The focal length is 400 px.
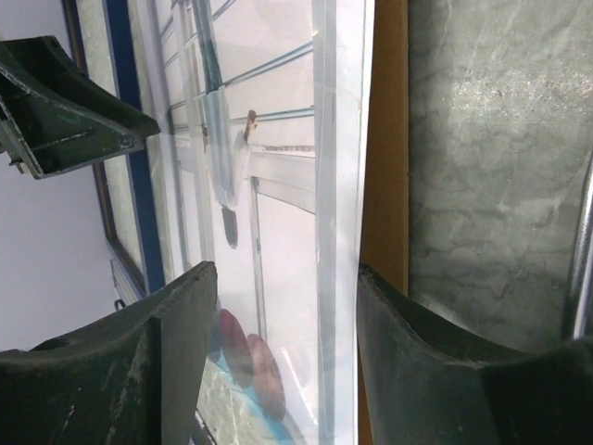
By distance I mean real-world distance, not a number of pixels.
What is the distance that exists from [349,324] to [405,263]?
36mm

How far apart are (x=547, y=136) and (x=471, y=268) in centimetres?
4.6

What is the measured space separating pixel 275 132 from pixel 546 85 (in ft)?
0.41

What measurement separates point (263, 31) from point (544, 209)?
0.481 ft

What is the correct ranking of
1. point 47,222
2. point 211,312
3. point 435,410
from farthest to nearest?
point 47,222 > point 211,312 > point 435,410

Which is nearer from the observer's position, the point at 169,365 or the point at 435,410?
the point at 435,410

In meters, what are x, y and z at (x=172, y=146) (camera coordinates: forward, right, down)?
(0.347, -0.107, -0.066)

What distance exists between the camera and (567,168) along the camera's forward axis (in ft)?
0.32

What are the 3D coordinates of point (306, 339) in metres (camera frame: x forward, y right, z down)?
(0.216, 0.005, 0.063)

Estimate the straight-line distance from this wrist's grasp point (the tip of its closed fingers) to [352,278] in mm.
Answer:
28

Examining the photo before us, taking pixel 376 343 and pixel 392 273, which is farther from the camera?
pixel 392 273

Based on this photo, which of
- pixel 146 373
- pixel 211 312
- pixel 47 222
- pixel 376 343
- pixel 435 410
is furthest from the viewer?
pixel 47 222

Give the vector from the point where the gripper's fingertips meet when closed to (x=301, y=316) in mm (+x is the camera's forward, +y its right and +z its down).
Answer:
(66, 7, 32)

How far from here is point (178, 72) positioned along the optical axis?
300 millimetres

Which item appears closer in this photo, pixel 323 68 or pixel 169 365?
pixel 169 365

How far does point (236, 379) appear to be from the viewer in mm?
326

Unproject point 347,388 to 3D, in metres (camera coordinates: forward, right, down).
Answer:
(0.173, 0.022, 0.072)

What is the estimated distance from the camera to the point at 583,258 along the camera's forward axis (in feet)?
0.32

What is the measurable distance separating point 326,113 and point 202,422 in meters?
0.44

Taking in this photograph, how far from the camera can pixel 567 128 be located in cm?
9.6

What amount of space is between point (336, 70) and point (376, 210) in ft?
0.18

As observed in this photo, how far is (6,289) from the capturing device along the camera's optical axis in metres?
0.78

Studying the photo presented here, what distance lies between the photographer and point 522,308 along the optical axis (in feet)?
0.38

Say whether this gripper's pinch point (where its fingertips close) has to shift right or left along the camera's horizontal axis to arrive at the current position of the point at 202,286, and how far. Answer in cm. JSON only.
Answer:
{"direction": "left", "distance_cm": 2.5}

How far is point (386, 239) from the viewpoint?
150 mm

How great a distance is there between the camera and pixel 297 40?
0.17 meters

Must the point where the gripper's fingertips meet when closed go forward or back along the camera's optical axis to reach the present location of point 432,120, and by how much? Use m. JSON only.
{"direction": "back", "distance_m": 0.021}
